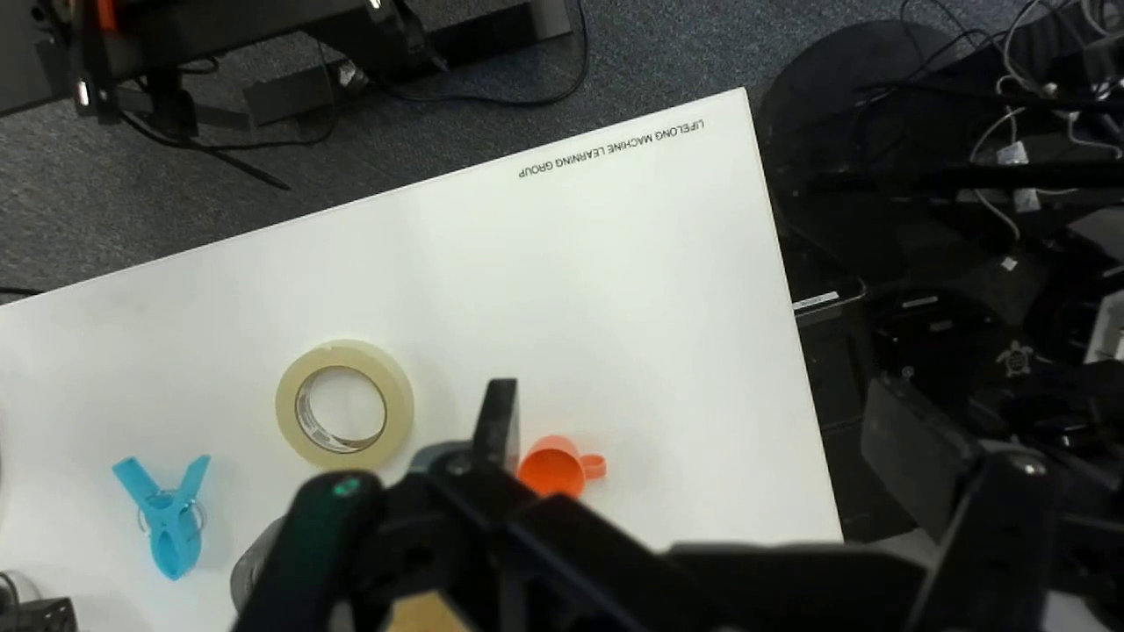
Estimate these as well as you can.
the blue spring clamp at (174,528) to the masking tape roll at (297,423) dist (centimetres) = 16.2
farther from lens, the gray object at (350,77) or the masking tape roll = gray object
